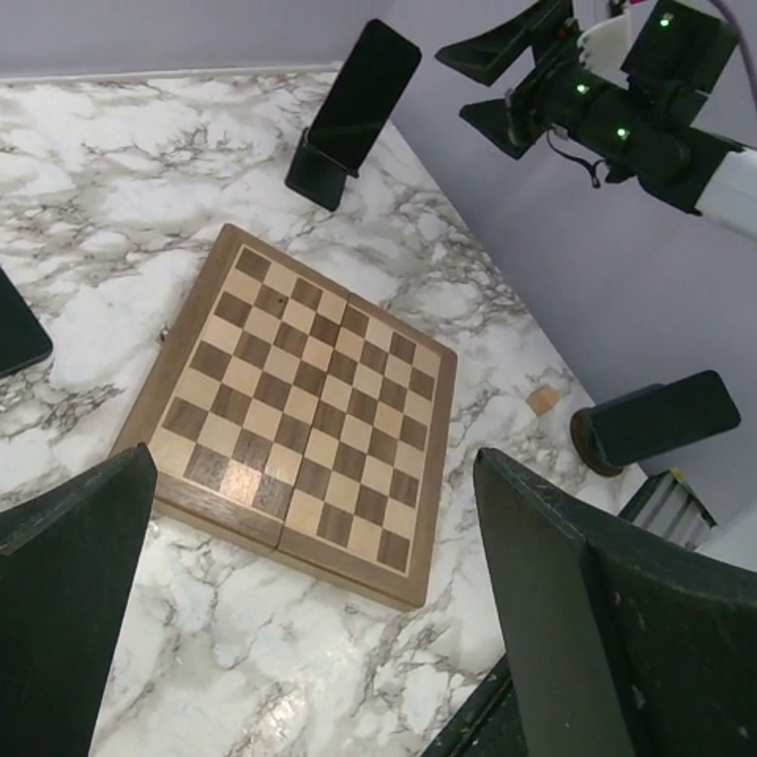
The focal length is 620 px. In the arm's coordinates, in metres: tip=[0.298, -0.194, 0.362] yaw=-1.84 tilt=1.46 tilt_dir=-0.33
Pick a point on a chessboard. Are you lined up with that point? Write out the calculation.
Chessboard: pixel (290, 413)
Spot straight below the gripper: (80, 663)
Error right in the image ≈ 0.128 m
Error up in the image ≈ 0.209 m
Image right, in the arm's axes = (cos(yaw), sin(yaw)) = (cos(-1.84), sin(-1.84)) = (-0.266, -0.964)
Image up, in the arm's axes = (-sin(yaw), cos(yaw)) = (0.964, -0.266)
Move = error right × image right + error up × image up = 0.128 × (-0.266, -0.964) + 0.209 × (0.964, -0.266) = (0.167, -0.179) m
New position = tip + move = (0.298, -0.194) + (0.167, -0.179) = (0.465, -0.373) m
Length of the move = √(0.167² + (-0.179)²) = 0.245 m
Lined up (within 0.02 m)? 0.245 ≥ 0.02, so no
